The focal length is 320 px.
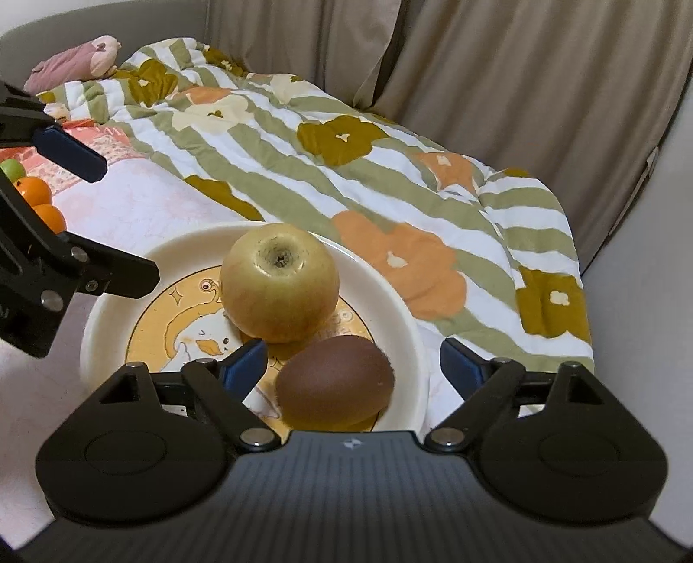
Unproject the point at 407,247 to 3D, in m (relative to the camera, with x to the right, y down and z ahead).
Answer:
(0.109, -0.040, 0.609)

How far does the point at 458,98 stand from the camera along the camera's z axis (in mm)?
1033

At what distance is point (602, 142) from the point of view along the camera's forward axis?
32.50 inches

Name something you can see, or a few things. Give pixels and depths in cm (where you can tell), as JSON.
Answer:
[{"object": "white plate", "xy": [414, 330], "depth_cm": 19.9}, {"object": "green fruit", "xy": [11, 168]}, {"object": "plush toy", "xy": [74, 60]}, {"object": "yellow apple", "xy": [280, 283], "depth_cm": 16.8}, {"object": "brown kiwi", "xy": [336, 383], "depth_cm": 15.6}]

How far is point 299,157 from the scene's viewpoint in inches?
30.73

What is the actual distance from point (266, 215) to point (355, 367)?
47.4 centimetres

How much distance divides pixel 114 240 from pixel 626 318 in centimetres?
110.0

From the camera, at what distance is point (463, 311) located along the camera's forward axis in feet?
1.71

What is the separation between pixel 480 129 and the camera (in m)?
1.06

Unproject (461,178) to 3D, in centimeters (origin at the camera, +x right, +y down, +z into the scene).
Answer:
(33.7, -27.7, 92.3)

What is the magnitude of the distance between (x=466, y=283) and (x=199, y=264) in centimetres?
46.5

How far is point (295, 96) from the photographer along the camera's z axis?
108.9 cm

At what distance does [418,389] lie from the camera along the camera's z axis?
0.557 feet

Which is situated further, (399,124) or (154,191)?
(399,124)

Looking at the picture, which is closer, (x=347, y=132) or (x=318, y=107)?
(x=347, y=132)

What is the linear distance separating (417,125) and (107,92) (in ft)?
3.80

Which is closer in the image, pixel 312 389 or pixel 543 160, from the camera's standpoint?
pixel 312 389

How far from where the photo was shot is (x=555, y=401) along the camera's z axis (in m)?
0.06
